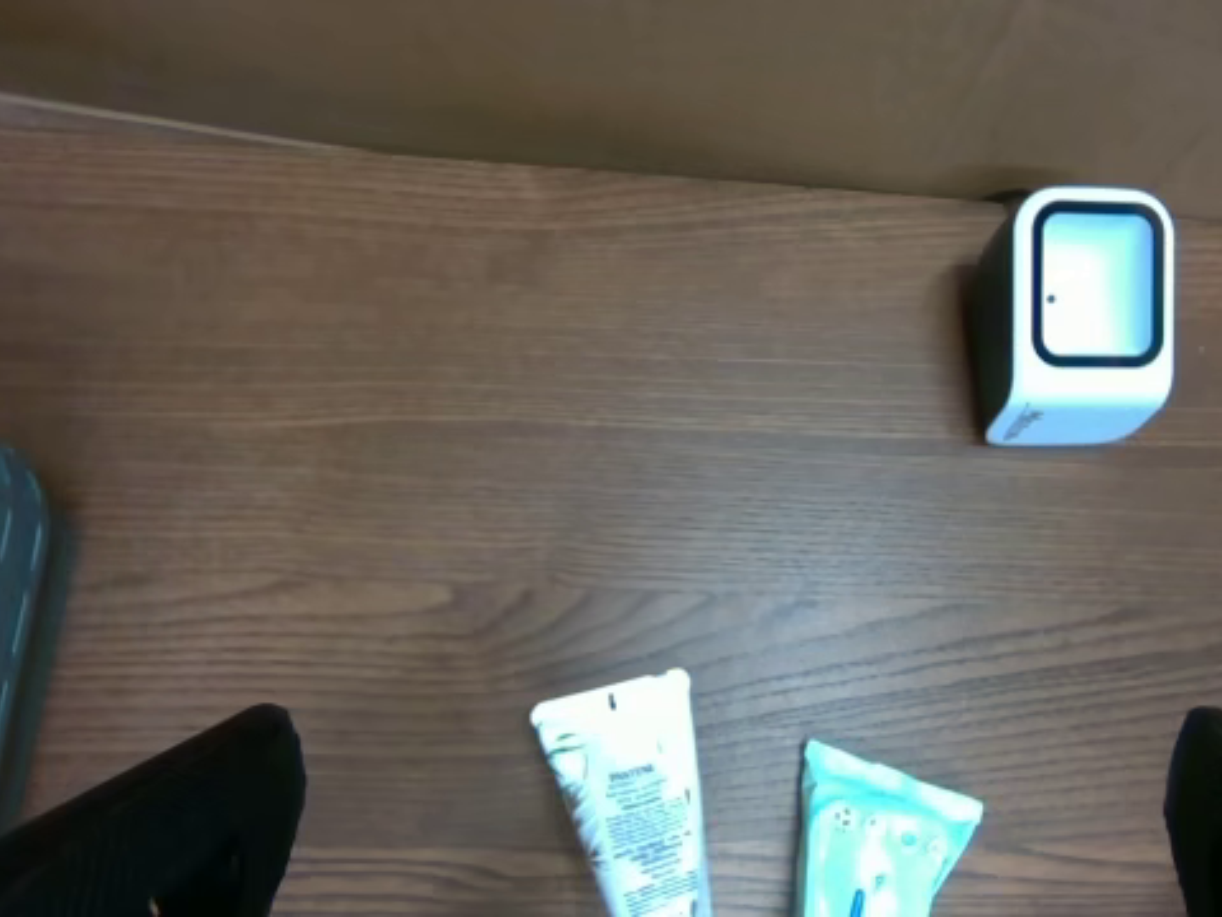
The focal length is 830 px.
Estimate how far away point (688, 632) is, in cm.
42.6
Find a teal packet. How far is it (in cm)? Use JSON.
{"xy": [889, 826], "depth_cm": 38.8}
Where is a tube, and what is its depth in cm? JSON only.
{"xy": [612, 729], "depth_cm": 38.4}
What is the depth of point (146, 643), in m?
0.393
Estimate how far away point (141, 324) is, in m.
0.439
